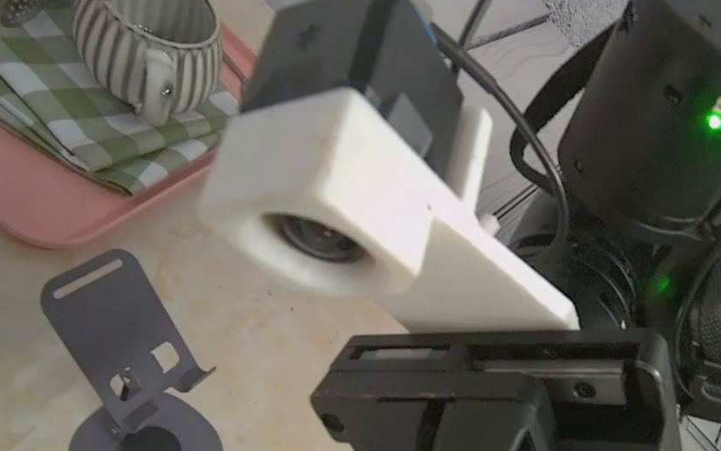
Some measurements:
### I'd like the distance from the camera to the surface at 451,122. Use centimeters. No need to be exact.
14 centimeters.

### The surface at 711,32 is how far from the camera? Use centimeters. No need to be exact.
14 centimeters.

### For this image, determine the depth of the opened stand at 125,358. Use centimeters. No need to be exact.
36 centimeters.

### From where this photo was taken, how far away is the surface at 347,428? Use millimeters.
156 millimeters.

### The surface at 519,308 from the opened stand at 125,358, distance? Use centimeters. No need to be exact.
27 centimeters.

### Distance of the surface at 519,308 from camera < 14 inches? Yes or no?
Yes.

